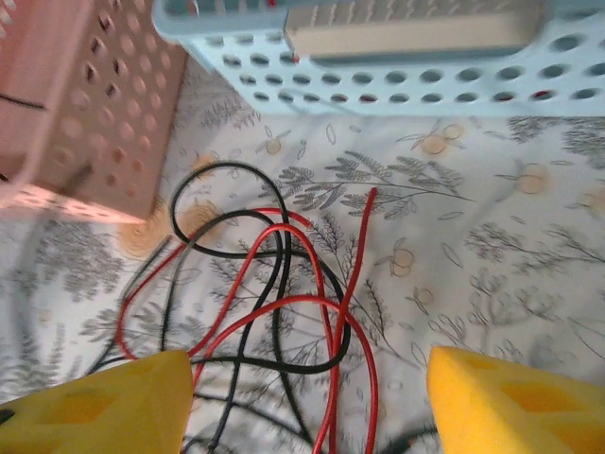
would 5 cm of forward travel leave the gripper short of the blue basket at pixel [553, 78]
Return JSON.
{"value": true}
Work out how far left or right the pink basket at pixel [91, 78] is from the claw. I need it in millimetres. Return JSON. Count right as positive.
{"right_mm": -107}
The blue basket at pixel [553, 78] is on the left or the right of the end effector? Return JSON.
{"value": "right"}
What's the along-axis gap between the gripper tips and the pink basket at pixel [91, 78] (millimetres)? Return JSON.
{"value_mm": 127}
